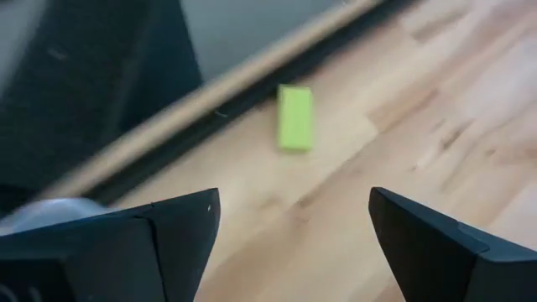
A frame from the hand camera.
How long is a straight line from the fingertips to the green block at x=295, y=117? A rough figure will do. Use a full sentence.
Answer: The separation between the fingertips and the green block at x=295, y=117 measures 16 cm.
